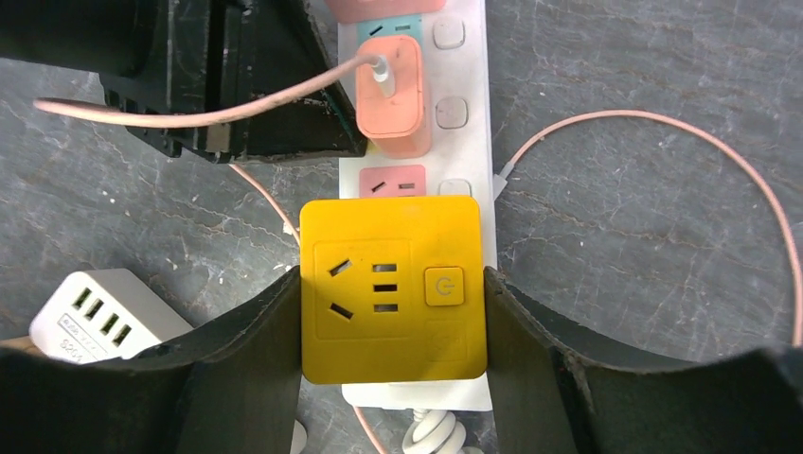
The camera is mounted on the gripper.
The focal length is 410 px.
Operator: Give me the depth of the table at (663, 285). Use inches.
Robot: ~9 in
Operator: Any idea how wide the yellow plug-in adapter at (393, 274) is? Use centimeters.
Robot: ~6 cm
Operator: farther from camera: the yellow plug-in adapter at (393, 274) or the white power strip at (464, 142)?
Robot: the white power strip
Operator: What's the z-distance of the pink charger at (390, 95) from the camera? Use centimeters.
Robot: ~17 cm
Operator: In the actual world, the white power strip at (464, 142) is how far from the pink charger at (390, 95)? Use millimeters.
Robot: ~54 mm
